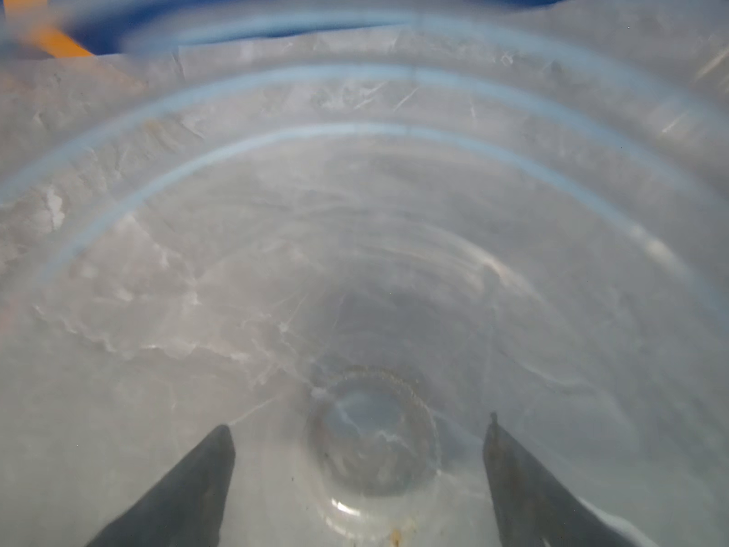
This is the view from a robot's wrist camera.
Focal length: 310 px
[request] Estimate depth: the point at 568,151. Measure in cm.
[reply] approx. 15.5 centimeters
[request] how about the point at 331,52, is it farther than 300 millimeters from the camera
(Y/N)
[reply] N
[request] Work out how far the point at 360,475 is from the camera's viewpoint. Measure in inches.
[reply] approx. 4.9 inches
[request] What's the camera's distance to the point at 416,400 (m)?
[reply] approx. 0.130 meters
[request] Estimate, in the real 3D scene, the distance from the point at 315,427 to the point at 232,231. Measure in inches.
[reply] approx. 3.7 inches
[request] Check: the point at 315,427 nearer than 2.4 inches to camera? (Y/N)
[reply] N
